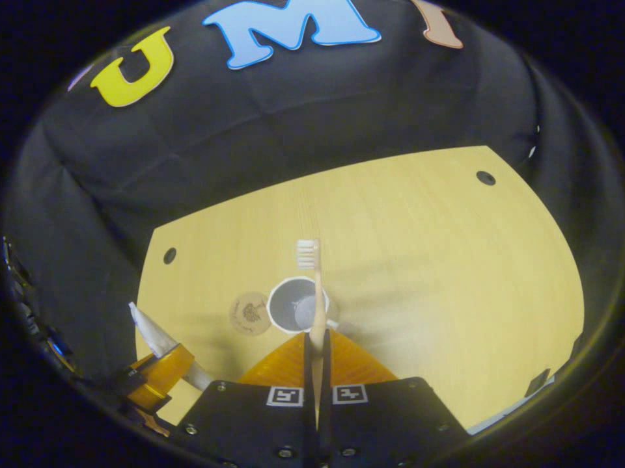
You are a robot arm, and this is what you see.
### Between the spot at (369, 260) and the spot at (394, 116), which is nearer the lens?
The spot at (369, 260).

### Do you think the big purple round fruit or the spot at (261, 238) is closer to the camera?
No big purple round fruit in view.

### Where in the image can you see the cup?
(291, 305)

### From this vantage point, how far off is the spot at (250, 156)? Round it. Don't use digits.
Fifty-eight centimetres.

